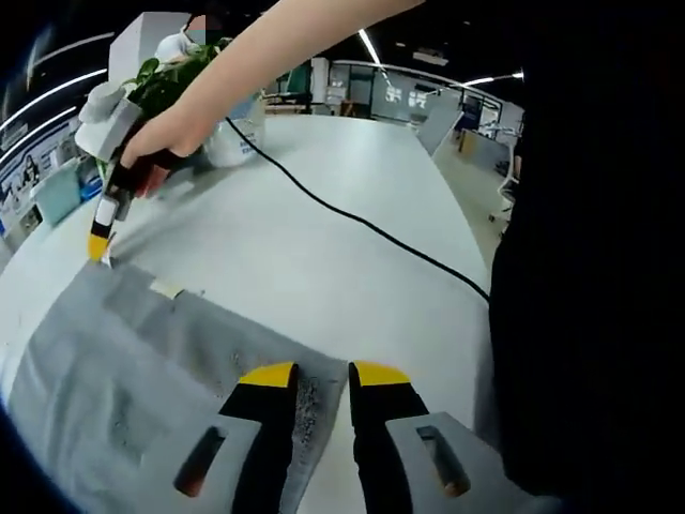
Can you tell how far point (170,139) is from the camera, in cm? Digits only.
15.3
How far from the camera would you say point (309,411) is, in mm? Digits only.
106
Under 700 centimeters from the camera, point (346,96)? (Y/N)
Y
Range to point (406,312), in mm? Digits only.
163
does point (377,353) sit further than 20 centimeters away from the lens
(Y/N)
N
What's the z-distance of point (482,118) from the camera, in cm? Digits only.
432.4
